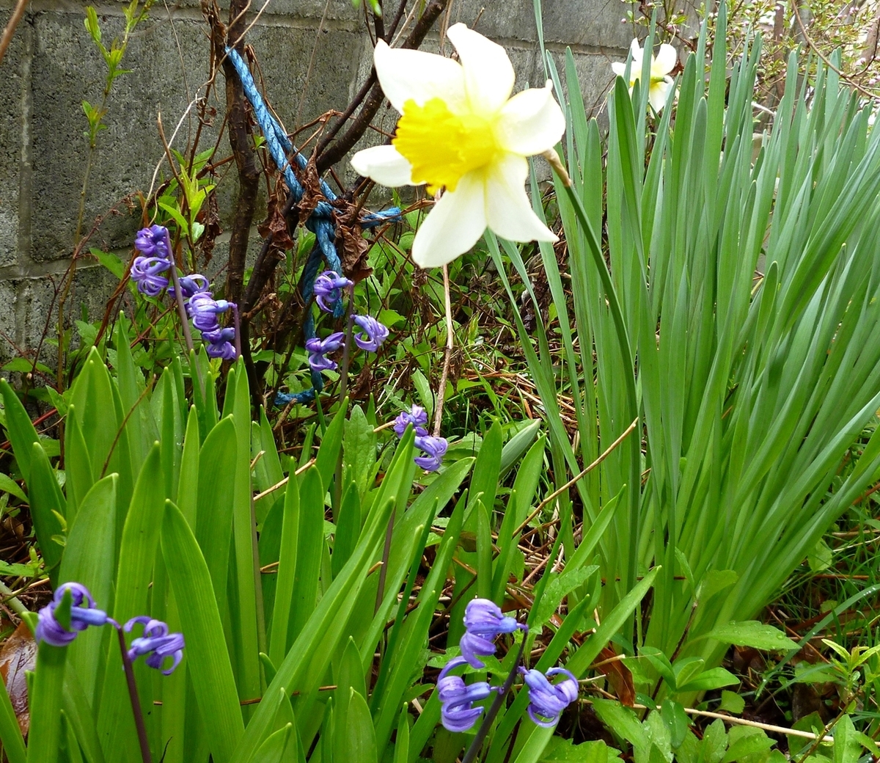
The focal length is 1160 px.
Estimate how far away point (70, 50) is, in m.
0.84
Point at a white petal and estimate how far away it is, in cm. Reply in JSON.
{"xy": [418, 76], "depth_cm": 48.2}
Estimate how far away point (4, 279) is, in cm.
86.2
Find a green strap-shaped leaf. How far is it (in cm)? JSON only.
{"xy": [92, 571], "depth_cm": 48.8}
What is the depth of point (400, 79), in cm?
48.6
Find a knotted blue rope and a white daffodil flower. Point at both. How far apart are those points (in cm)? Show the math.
Knotted blue rope: at (313, 221), depth: about 79.5 cm
White daffodil flower: at (462, 141), depth: about 47.0 cm
Gap across the image: about 9.6 cm
Depth gap = 79.5 - 47.0 = 32.5 cm
Distance = sqrt(gap across the image^2 + depth gap^2) = sqrt(9.6^2 + 32.5^2) = 33.9 cm
